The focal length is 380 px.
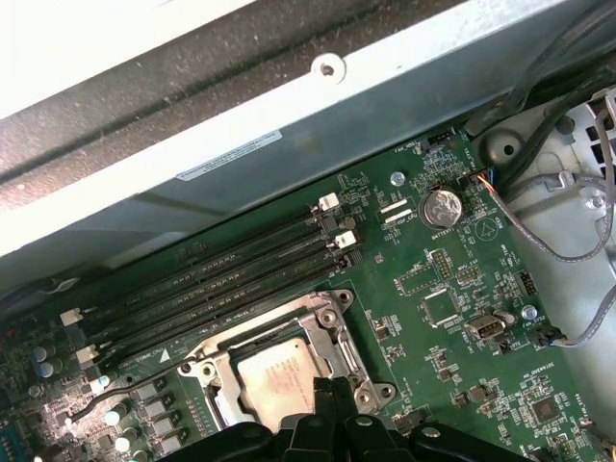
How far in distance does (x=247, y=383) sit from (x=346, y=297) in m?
0.069

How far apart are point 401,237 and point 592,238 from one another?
4.51 inches

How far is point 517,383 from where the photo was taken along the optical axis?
0.204 meters

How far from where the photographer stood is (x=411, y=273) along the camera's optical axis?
0.671ft

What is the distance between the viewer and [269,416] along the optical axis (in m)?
0.198

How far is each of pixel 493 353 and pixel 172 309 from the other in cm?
17.5

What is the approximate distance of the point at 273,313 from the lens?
0.669ft

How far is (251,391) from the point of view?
198 mm

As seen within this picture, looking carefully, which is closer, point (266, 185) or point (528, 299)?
point (266, 185)

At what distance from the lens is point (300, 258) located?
20.2 cm

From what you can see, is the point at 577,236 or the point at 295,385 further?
the point at 577,236

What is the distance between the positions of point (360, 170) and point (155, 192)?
4.94 inches

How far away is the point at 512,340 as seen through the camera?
0.204 metres

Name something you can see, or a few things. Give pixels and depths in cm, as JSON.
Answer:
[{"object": "cover", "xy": [333, 346], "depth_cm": 19.8}, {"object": "coin battery", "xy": [446, 204], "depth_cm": 19.8}]

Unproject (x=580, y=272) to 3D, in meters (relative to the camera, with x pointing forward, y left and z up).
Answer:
(0.217, -0.157, -0.022)

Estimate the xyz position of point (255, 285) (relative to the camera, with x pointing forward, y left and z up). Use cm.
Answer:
(20.4, 2.8, -2.7)

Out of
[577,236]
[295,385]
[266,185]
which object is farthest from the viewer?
[577,236]

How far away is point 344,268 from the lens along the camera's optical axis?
20.5 centimetres
